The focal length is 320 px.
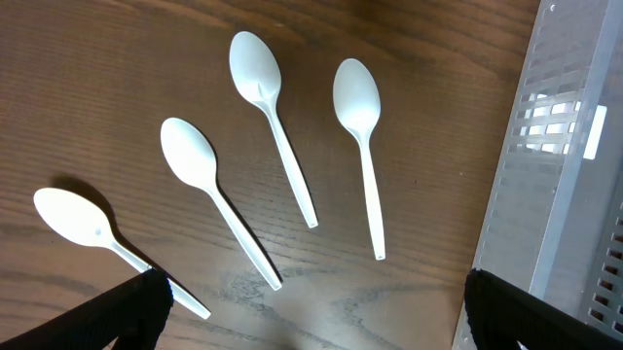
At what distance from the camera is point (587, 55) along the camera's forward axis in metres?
0.189

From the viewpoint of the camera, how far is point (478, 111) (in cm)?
26.4

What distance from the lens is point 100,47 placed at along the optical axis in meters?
0.251

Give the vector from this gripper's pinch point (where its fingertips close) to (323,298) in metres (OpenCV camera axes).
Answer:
(0.010, 0.075, 0.182)

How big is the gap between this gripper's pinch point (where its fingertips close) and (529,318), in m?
0.055

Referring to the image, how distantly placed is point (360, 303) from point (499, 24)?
0.263 meters

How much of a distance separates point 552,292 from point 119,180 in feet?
1.275

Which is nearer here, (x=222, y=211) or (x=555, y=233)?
(x=555, y=233)

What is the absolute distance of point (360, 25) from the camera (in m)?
0.254

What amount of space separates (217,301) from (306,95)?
0.193 metres

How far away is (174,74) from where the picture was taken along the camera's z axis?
0.255m

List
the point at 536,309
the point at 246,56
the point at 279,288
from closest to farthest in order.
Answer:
the point at 536,309
the point at 246,56
the point at 279,288

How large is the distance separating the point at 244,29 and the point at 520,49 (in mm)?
227

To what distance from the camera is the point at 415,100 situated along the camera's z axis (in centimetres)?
26.1

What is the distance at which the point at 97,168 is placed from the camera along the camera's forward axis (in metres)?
0.261

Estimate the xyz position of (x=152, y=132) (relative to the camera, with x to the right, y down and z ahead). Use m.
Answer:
(-0.133, -0.035, 0.259)

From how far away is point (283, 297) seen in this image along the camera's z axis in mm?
276

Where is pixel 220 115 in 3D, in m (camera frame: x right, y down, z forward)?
(-0.076, -0.050, 0.259)

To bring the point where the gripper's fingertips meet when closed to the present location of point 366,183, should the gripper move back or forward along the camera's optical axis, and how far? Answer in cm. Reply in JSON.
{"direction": "forward", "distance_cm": 17.2}

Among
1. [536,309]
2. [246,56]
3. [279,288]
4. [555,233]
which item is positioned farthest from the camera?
[279,288]

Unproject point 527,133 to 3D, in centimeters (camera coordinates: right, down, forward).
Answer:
(16.1, -3.2, 23.6)

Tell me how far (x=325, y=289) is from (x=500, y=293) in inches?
8.41

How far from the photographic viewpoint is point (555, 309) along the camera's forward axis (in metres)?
0.068

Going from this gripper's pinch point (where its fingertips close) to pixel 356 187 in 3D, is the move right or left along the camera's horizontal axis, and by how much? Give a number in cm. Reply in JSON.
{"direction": "right", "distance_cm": 3.7}

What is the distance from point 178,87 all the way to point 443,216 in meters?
0.246

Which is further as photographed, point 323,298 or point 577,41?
point 323,298

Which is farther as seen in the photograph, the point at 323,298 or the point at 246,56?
the point at 323,298
